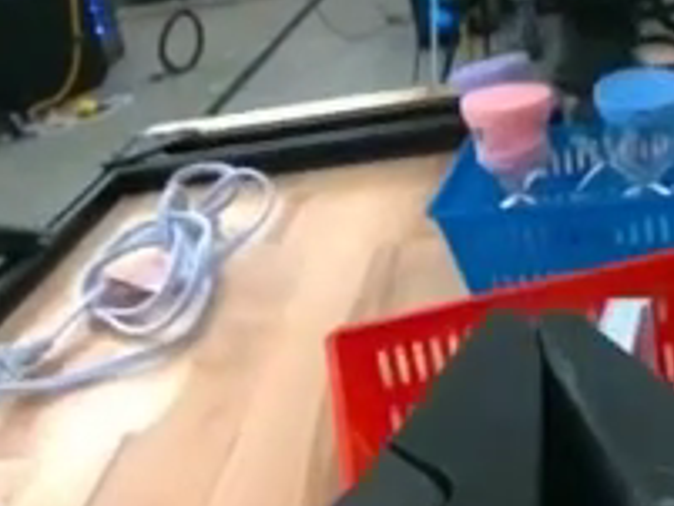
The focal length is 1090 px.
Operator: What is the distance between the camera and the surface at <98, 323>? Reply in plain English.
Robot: The distance between the lens and the surface at <98, 323> is 24.3 in.
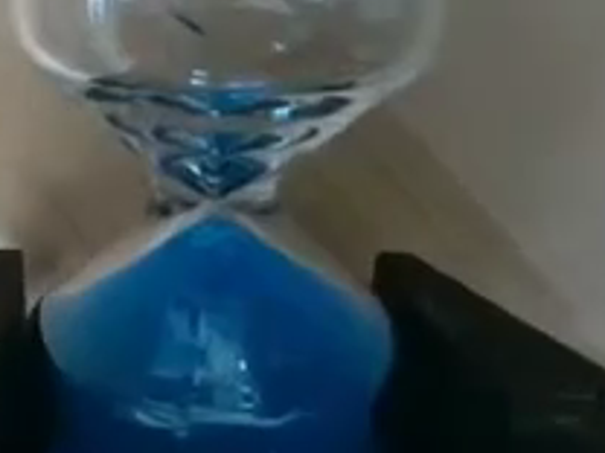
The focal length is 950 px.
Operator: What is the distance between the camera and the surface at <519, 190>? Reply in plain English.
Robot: The distance between the lens and the surface at <519, 190> is 4.4 in.
